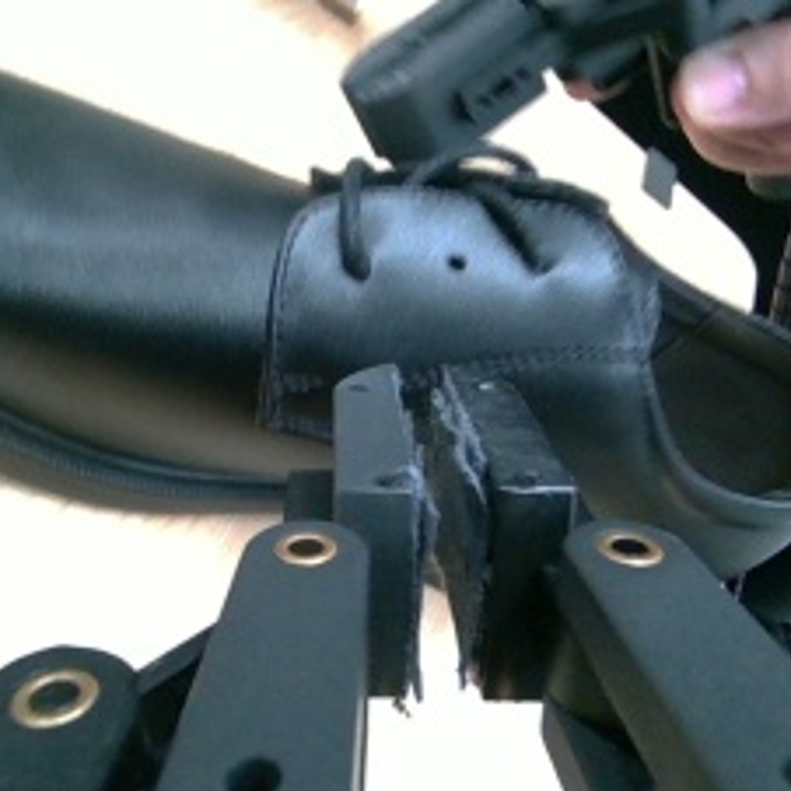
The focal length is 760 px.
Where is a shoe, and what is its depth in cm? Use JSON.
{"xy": [89, 292], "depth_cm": 15.9}
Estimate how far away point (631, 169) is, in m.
0.413
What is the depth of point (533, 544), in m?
0.074
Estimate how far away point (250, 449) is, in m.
0.182
